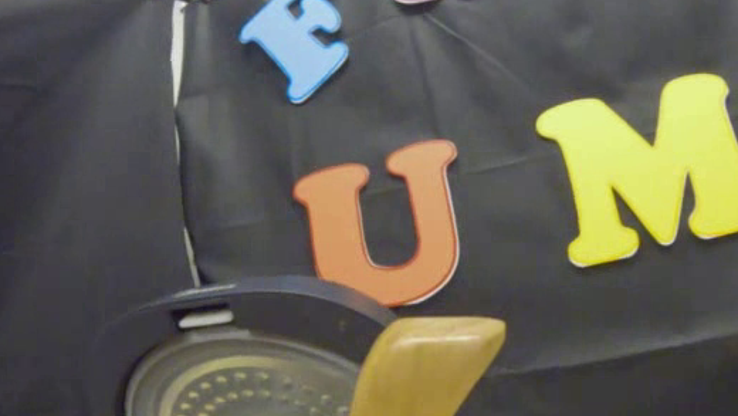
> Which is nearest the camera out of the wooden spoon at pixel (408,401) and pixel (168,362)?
the wooden spoon at pixel (408,401)
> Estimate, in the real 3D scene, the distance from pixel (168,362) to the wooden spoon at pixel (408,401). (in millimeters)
147 mm
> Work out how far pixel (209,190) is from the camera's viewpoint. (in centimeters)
93.4 cm
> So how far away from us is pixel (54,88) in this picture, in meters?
0.773 m
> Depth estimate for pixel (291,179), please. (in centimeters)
89.4 cm
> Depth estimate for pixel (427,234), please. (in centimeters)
76.4 cm
